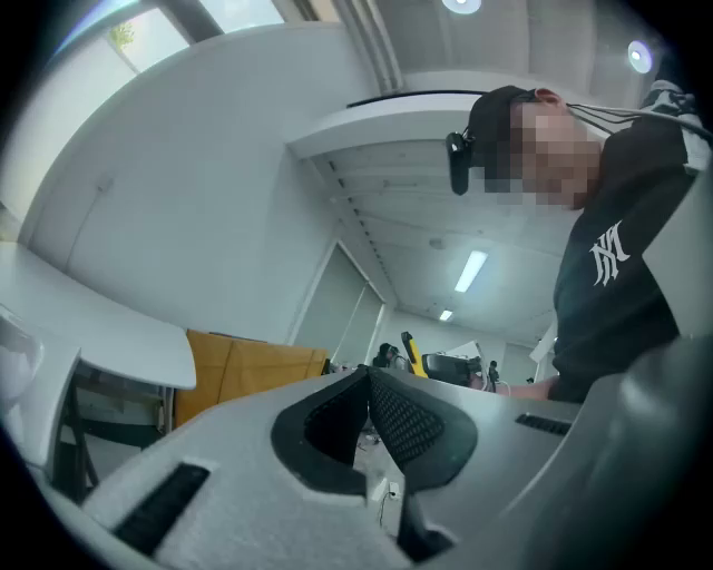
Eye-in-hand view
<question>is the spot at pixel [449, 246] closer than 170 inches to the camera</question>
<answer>Yes.</answer>
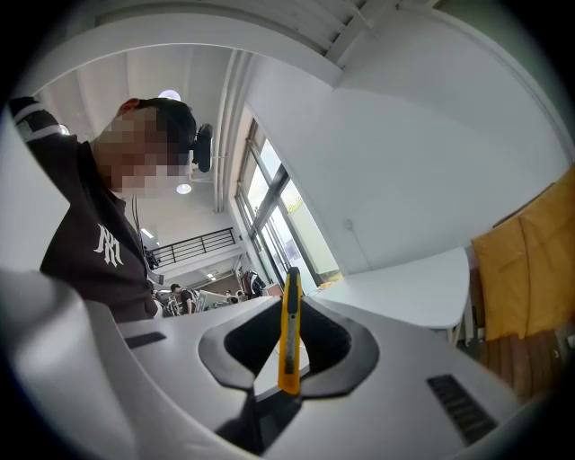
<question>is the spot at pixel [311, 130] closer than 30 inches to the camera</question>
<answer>No.</answer>
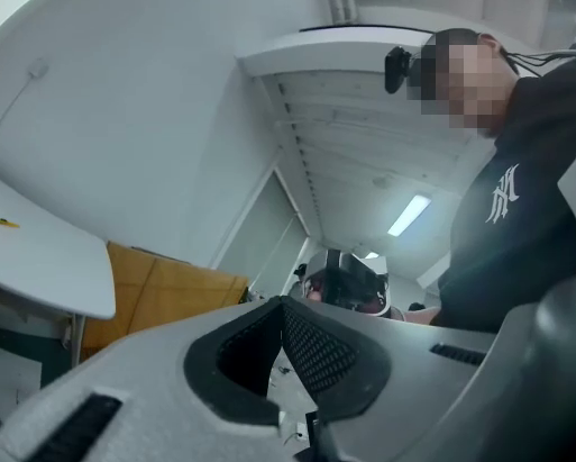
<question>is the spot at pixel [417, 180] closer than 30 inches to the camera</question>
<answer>No.</answer>
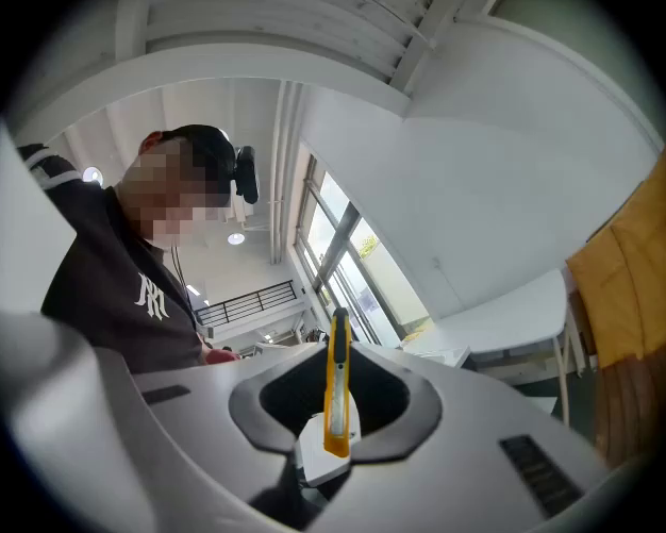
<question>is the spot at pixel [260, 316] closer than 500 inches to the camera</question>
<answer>Yes.</answer>
